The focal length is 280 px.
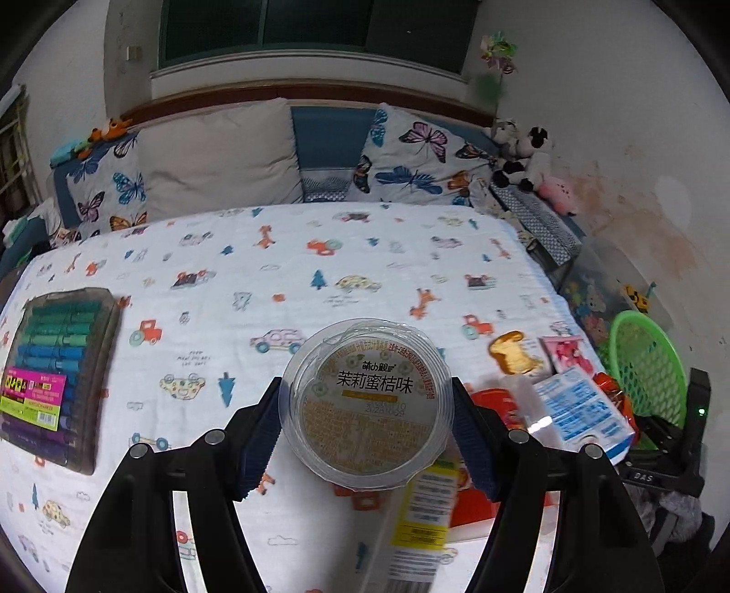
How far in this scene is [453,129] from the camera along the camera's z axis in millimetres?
1032

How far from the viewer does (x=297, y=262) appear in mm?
335

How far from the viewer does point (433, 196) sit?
98.9 cm

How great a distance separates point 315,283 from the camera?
31.7 centimetres

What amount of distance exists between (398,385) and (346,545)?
15.6 cm

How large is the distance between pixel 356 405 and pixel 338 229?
1.074 feet

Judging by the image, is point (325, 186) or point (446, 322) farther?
point (325, 186)

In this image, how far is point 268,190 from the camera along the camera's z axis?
862 millimetres

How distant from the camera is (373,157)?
957 mm

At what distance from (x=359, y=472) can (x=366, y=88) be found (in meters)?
1.47

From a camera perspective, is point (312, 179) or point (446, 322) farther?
point (312, 179)

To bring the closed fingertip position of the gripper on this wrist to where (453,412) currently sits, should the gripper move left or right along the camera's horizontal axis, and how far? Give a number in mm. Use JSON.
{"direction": "right", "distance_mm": 34}

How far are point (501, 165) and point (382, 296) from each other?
1.20 metres

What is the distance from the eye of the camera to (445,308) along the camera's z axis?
322 mm

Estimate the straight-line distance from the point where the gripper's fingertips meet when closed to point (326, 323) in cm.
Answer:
15.8

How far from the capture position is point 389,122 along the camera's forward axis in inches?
35.40

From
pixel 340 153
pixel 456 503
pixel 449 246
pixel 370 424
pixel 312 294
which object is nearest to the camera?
pixel 370 424

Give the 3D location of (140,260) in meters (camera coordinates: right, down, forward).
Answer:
(-0.317, -0.071, 0.300)

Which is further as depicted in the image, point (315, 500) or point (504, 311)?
point (504, 311)

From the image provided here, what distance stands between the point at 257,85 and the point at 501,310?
1.41 meters

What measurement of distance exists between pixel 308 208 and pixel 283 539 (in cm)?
42.8

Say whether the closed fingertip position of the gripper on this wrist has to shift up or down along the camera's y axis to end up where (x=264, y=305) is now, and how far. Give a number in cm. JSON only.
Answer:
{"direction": "up", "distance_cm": 4.0}

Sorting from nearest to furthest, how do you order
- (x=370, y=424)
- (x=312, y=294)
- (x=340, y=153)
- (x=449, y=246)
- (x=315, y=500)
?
(x=370, y=424)
(x=315, y=500)
(x=312, y=294)
(x=449, y=246)
(x=340, y=153)

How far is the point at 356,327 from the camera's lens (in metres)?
0.12

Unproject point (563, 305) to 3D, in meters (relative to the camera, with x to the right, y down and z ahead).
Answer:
(0.317, -0.008, 0.366)

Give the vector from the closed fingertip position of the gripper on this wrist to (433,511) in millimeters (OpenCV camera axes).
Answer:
(43, 88, 6)

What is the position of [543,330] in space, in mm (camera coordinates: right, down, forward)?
(242, 26, 324)
